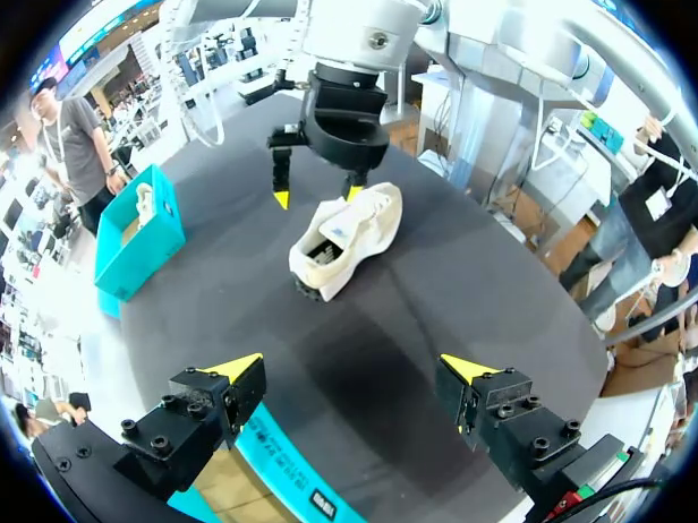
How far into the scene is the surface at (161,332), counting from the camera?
43.5 centimeters
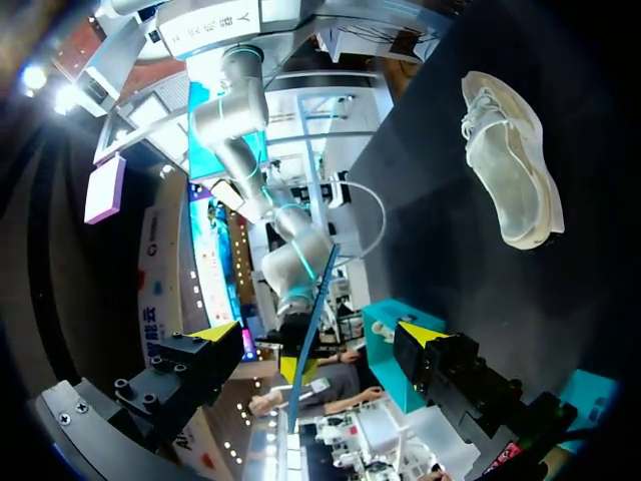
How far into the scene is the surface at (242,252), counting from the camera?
651.8 centimeters
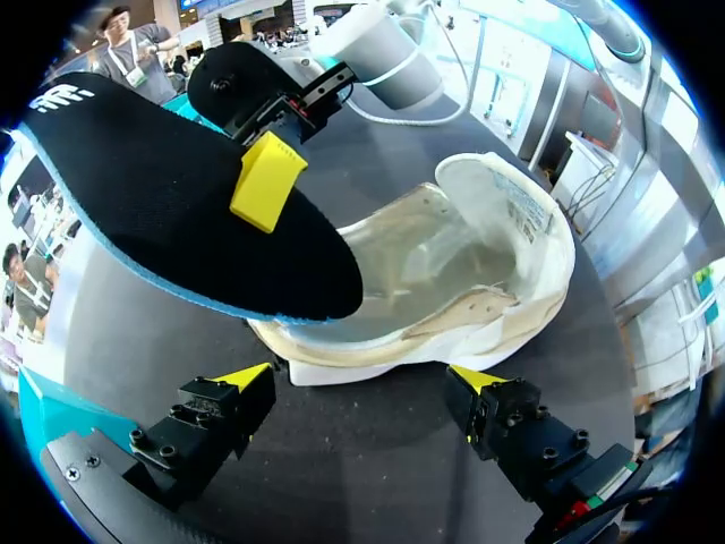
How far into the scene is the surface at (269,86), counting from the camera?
11.7 centimeters
